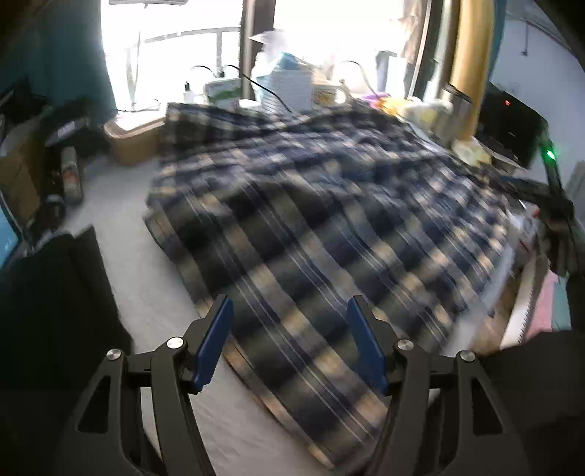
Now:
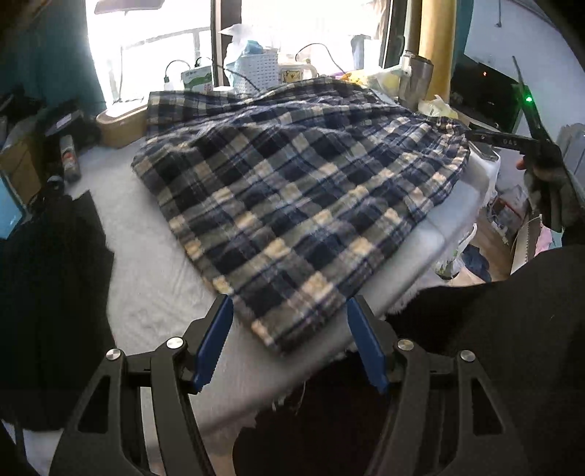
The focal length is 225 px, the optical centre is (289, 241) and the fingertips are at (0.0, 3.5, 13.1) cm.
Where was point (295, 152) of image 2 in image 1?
[346, 221]
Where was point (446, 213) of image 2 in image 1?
[485, 298]
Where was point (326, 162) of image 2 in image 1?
[378, 239]
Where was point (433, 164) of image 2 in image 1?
[479, 242]
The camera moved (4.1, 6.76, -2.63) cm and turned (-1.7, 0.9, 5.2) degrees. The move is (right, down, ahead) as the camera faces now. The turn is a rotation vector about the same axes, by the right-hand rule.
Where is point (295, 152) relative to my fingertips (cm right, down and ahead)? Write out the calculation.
Match in image 1: (346, 221)
Lens distortion: too large to triangulate
Depth by eye: about 22.5 cm
Right of the camera: about 0.7 cm
Down from the camera: about -9.4 cm
From the fingertips = (right, down, depth) - fingertips = (0.7, -9.4, 22.5) - (0.0, 3.5, 13.1) = (0.7, -12.9, 9.4) cm
Between the fingers? no
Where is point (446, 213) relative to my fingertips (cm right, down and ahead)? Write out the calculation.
Match in image 1: (485, 298)
Lens distortion: too large to triangulate
Depth by eye: about 20.9 cm
Right of the camera: about 18.0 cm
Down from the camera: about -3.1 cm
From the fingertips = (right, down, depth) - fingertips = (18.0, -3.1, 20.9) - (0.0, 3.5, 13.1) = (18.0, -6.6, 7.8) cm
Between the fingers? no
